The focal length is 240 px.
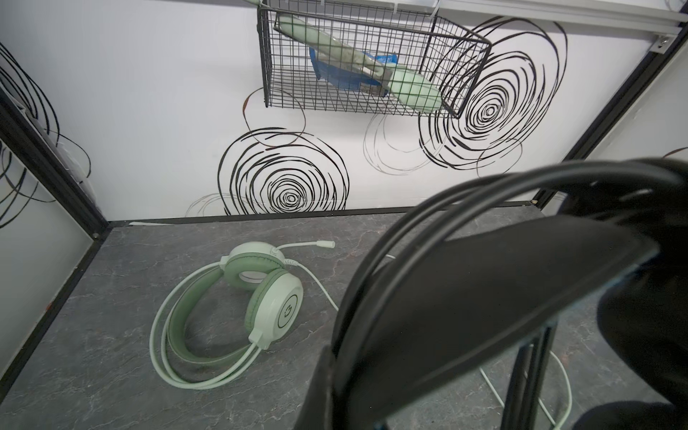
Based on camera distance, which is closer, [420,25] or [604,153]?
[420,25]

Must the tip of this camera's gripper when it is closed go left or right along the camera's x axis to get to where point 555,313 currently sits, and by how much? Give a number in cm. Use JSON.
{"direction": "right", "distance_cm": 5.1}

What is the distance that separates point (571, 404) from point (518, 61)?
0.57 metres

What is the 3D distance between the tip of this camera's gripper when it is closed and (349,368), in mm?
31

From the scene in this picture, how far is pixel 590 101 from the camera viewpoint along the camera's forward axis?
1.844ft

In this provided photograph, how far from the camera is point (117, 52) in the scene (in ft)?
1.25

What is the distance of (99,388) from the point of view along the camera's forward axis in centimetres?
33.7

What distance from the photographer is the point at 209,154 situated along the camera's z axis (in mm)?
515

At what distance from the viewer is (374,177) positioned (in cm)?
61.8

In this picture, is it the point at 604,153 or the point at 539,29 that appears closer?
the point at 539,29

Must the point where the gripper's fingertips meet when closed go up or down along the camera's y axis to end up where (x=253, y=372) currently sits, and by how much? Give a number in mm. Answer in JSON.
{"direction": "down", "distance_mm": 169}

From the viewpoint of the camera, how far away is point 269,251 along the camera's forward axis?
40.9 cm

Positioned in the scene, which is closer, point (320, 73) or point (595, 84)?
point (320, 73)

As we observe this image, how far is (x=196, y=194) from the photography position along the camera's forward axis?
1.864 feet

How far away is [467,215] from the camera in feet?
0.22

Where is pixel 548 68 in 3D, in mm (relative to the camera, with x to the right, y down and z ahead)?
(429, -292, 498)

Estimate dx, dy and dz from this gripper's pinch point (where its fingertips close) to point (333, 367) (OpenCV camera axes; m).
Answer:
(-0.002, -0.005, -0.016)

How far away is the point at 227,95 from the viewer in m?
0.45

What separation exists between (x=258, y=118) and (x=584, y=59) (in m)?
0.68

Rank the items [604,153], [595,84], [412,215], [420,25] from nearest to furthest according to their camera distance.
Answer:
[412,215]
[420,25]
[595,84]
[604,153]

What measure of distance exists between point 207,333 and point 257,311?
0.13m

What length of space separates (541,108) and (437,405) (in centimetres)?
62.8

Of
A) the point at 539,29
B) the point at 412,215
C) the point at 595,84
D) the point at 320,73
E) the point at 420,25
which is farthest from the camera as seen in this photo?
the point at 595,84

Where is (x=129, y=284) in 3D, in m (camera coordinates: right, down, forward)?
(-0.393, 0.114, 0.443)

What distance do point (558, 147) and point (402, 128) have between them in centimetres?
45.1

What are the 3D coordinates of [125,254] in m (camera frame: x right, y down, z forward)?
(-0.437, 0.068, 0.485)

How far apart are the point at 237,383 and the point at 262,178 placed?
1.264ft
